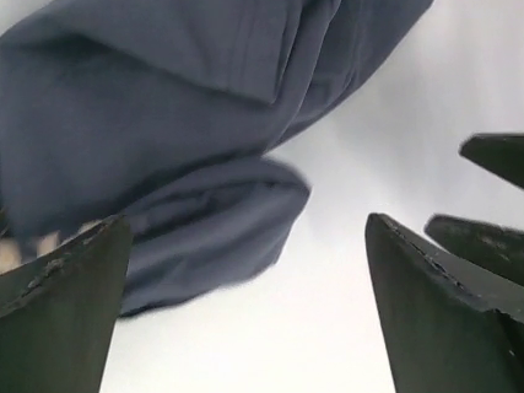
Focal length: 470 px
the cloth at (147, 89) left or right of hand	Left.
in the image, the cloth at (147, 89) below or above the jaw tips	Above.
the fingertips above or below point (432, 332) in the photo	Above.
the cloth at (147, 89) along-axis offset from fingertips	11.1 centimeters.
